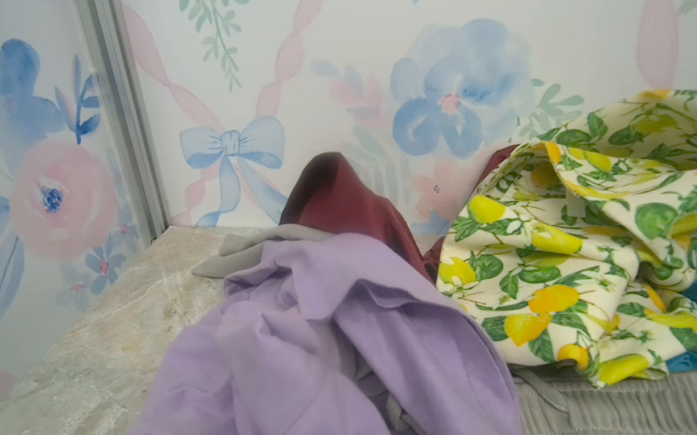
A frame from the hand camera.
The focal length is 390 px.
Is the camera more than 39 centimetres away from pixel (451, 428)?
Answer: No.
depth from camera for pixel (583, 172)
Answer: 27.6 centimetres.
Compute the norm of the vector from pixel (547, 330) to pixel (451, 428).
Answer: 6.4 centimetres.
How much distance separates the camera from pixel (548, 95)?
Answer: 45.9 centimetres.
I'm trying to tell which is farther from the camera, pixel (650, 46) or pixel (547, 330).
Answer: Pixel (650, 46).
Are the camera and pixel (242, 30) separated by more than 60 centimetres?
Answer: No.
